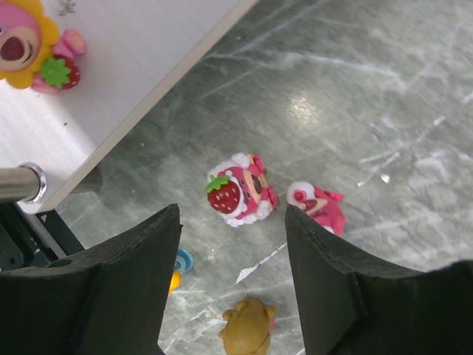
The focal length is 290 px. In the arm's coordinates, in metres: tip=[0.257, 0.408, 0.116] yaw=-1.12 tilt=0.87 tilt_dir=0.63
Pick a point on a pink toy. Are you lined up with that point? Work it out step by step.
Pink toy: pixel (314, 203)
Where the gripper would land if it went straight down: (250, 201)
Error right in the image ~ 0.043 m
Error up in the image ~ -0.002 m
Image right, in the arm's axes = (cos(yaw), sin(yaw)) = (cos(-1.12), sin(-1.12)) = (0.436, -0.900)
Image up, in the arm's axes = (-sin(yaw), cos(yaw)) = (0.900, 0.436)
Move = error right * image right + error up * image up = 0.043 * (0.436, -0.900) + (-0.002) * (0.900, 0.436) = (0.017, -0.040) m
New position = tip + move = (0.257, 0.408) + (0.017, -0.040) = (0.274, 0.368) m
Distance to move = sqrt(0.017**2 + (-0.040)**2) = 0.043 m
Lined up (within 0.02 m)? 0.043 >= 0.02, so no
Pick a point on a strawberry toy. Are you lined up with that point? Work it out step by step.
Strawberry toy: pixel (238, 190)
Where the gripper would land if it went straight down: (250, 201)
Error right in the image ~ -0.005 m
Error up in the image ~ 0.008 m
Image right, in the arm's axes = (cos(yaw), sin(yaw)) = (cos(-1.12), sin(-1.12)) = (0.436, -0.900)
Image up, in the arm's axes = (-sin(yaw), cos(yaw)) = (0.900, 0.436)
Move = error right * image right + error up * image up = -0.005 * (0.436, -0.900) + 0.008 * (0.900, 0.436) = (0.005, 0.008) m
New position = tip + move = (0.257, 0.408) + (0.005, 0.008) = (0.262, 0.416) m
Distance to move = sqrt(0.005**2 + 0.008**2) = 0.009 m
Lined up (within 0.02 m)? 0.009 < 0.02, so yes
